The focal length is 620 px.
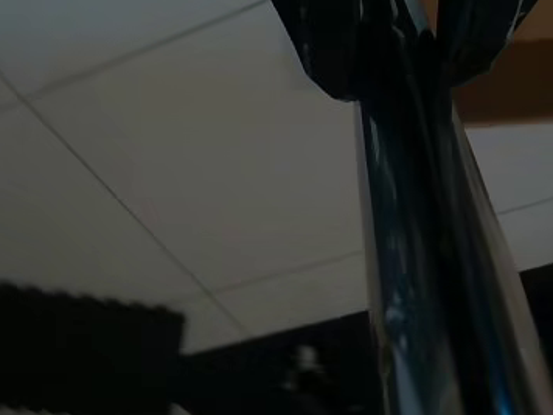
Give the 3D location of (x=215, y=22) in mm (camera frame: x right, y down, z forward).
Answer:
(-78, -239, 787)

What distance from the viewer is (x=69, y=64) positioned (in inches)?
33.32

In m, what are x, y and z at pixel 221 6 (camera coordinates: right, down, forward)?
(-0.069, -0.254, 0.770)

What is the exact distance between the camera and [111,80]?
0.86 m

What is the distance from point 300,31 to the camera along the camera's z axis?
0.09 metres

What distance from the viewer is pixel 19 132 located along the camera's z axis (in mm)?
930

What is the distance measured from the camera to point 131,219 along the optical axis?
41.22 inches

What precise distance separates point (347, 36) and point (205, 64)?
0.77m

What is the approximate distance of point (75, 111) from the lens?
898mm

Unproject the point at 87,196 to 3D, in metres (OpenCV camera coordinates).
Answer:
(-0.297, -0.020, 1.013)

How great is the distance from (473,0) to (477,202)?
0.03 m

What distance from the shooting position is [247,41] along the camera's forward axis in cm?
80.1

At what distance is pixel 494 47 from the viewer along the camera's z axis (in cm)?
8.9

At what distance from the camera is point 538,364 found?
7.3 cm

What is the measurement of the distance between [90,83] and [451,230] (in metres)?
0.85
